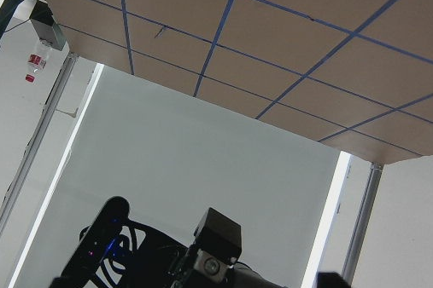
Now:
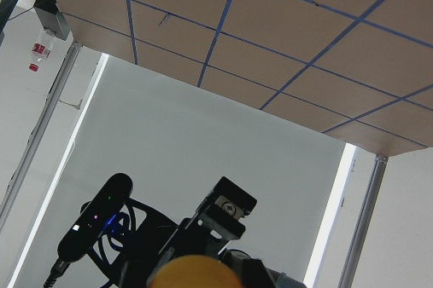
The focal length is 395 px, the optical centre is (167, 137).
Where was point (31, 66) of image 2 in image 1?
[27, 77]
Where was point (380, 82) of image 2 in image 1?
[375, 93]
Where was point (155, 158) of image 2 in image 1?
[151, 166]
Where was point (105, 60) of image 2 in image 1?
[100, 69]
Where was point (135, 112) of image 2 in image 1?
[131, 120]
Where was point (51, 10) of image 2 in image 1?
[47, 22]
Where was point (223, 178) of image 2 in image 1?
moved
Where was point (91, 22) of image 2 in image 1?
[87, 34]
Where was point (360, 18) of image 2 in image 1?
[355, 32]
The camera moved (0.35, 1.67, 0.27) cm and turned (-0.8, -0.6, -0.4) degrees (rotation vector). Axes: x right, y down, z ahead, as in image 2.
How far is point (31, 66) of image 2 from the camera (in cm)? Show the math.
In image 1: (27, 77)
Lens distortion: small
Without the rotation = (27, 77) rotated by (0.8, 0.6, 0.4) degrees = (32, 71)
Shift in y = 71 - 66 = 5 px, too small to triangulate
Depth ≈ 144.8 cm
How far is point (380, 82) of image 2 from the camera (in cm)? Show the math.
In image 1: (375, 93)
Lens distortion: small
Without the rotation = (375, 93) rotated by (0.8, 0.6, 0.4) degrees = (381, 89)
Shift in y = 89 - 82 = 7 px, too small to triangulate
Depth ≈ 93.5 cm
